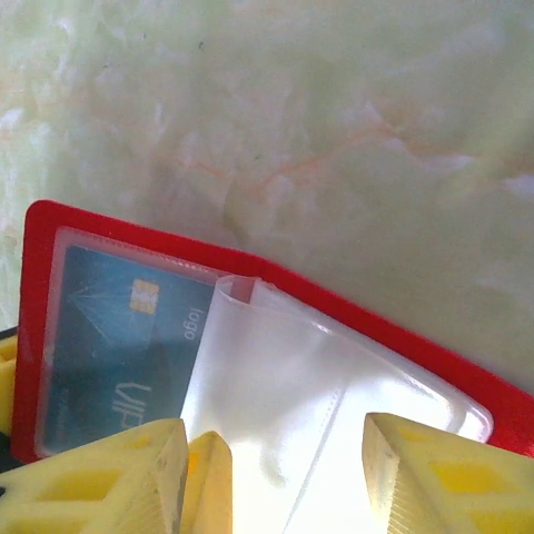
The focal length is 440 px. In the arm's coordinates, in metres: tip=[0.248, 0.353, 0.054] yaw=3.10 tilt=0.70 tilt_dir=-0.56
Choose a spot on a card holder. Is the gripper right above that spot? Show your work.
Card holder: at (287, 381)
Spot straight below the gripper: (345, 388)
Error right in the image ~ -0.018 m
Error up in the image ~ -0.001 m
Image right, in the arm's axes = (cos(yaw), sin(yaw)) = (cos(3.10), sin(3.10)) = (-0.999, 0.042)
Image up, in the arm's axes = (-sin(yaw), cos(yaw)) = (-0.042, -0.999)
Move = error right * image right + error up * image up = -0.018 * (-0.999, 0.042) + (-0.001) * (-0.042, -0.999) = (0.018, 0.000) m
Goal = tip + move = (0.248, 0.353) + (0.018, 0.000) = (0.266, 0.353) m
Length of the move = sqrt(0.018**2 + 0.000**2) = 0.018 m
Lined up (within 0.02 m)? 0.018 < 0.02, so yes
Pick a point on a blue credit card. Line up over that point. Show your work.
Blue credit card: at (131, 319)
Spot straight below the gripper: (345, 388)
Error right in the image ~ -0.067 m
Error up in the image ~ 0.015 m
Image right, in the arm's axes = (cos(yaw), sin(yaw)) = (cos(3.10), sin(3.10)) = (-0.999, 0.042)
Image up, in the arm's axes = (-sin(yaw), cos(yaw)) = (-0.042, -0.999)
Move = error right * image right + error up * image up = -0.067 * (-0.999, 0.042) + 0.015 * (-0.042, -0.999) = (0.066, -0.018) m
Goal = tip + move = (0.248, 0.353) + (0.066, -0.018) = (0.314, 0.335) m
Length of the move = sqrt(0.066**2 + (-0.018)**2) = 0.068 m
Already lined up (within 0.02 m)? 0.068 >= 0.02, so no
